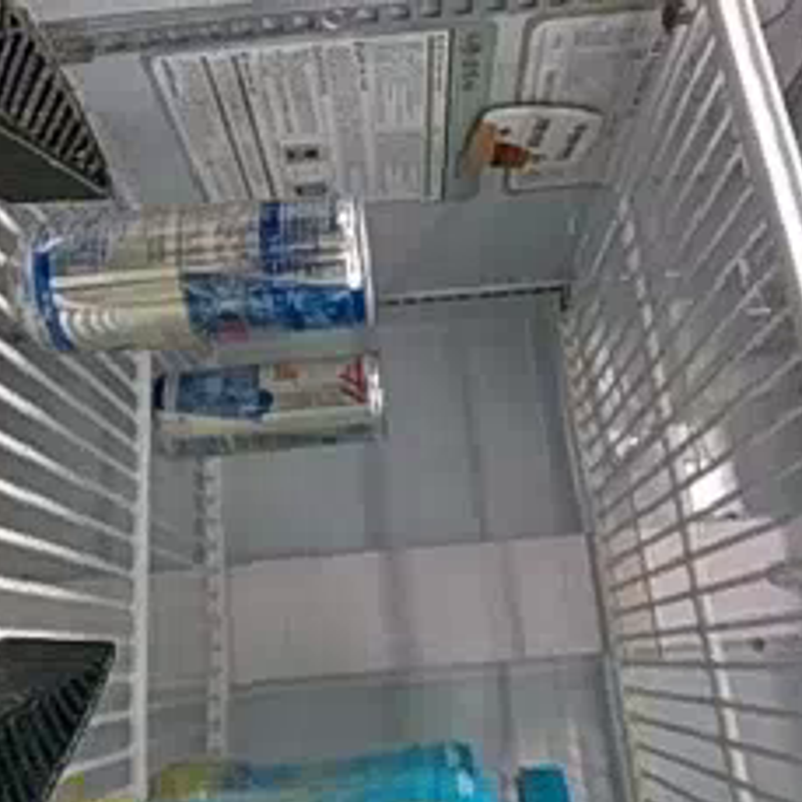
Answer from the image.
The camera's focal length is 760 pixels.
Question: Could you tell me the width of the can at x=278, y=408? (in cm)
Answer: ~5 centimetres.

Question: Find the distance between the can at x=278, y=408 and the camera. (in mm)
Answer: ~425 millimetres.

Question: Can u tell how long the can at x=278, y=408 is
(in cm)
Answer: ~12 centimetres.

